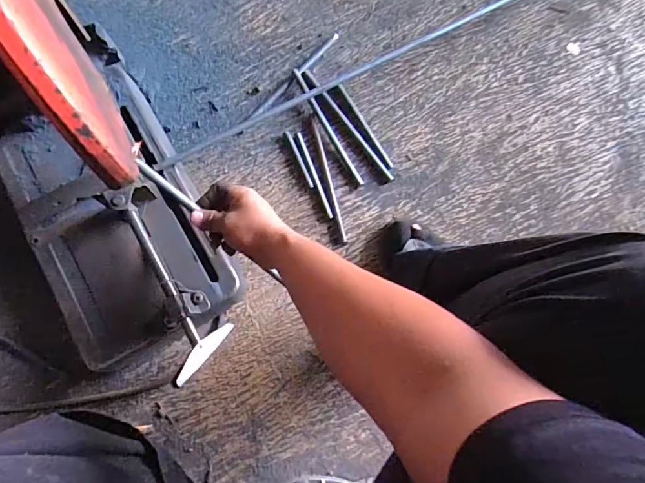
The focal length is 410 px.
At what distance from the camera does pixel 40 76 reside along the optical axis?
25.2 centimetres

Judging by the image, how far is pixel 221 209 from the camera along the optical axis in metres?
0.478

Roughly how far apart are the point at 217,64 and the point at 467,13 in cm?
47.9

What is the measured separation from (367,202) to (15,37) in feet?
1.817

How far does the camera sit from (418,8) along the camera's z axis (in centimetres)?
80.3

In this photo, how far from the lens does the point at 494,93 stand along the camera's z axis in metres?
0.784

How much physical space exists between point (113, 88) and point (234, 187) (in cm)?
34.2

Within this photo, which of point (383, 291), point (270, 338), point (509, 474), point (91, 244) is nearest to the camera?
point (509, 474)

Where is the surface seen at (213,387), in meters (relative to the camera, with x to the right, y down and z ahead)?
(-0.173, 0.230, 0.636)

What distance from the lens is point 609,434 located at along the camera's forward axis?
206mm

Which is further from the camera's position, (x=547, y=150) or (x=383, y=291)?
(x=547, y=150)

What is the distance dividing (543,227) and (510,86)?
265 millimetres

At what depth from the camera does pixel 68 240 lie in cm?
58.7

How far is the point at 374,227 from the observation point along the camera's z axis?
28.04 inches

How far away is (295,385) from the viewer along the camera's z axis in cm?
65.0

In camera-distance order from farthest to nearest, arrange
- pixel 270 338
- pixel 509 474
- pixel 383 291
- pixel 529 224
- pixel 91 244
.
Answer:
pixel 529 224
pixel 270 338
pixel 91 244
pixel 383 291
pixel 509 474

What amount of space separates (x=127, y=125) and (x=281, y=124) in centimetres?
26.0

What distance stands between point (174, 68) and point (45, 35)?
19.89 inches

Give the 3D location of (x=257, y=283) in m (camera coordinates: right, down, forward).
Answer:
(-0.109, 0.070, 0.676)

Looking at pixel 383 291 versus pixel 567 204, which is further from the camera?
pixel 567 204

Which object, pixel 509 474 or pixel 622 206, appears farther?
pixel 622 206

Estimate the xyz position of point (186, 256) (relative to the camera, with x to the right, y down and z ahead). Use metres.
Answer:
(-0.206, 0.024, 0.606)

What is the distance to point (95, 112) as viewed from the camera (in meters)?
0.296
